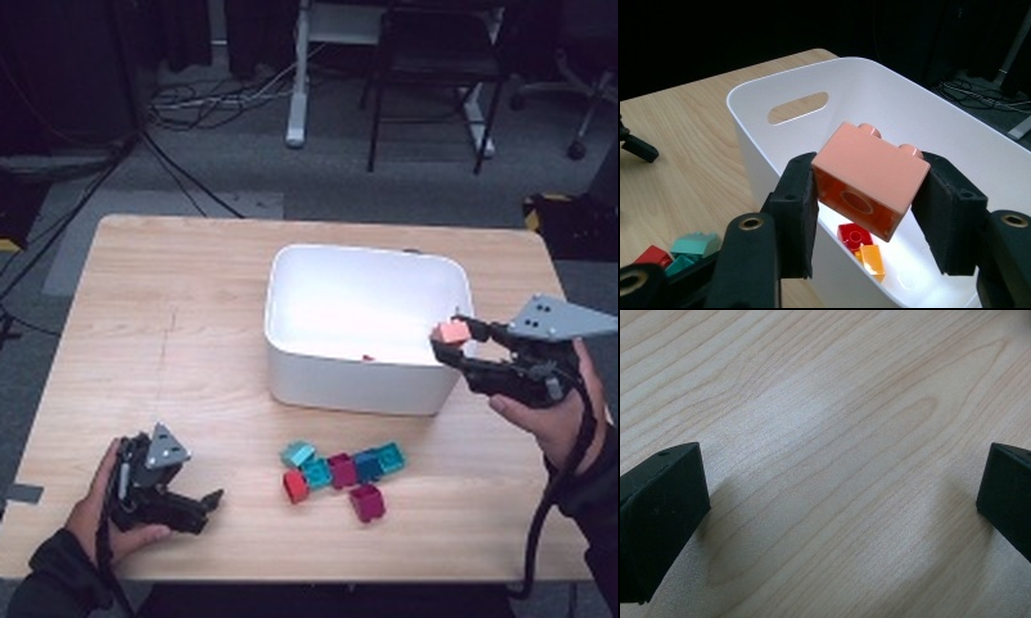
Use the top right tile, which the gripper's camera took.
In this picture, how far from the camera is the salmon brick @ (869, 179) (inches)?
3 inches

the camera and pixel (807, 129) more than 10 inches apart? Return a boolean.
true

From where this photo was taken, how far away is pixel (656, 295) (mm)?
52 millimetres

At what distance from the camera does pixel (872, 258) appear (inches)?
11 inches

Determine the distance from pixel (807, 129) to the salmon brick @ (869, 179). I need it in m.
0.28 metres

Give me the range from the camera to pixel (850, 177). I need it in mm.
85 millimetres

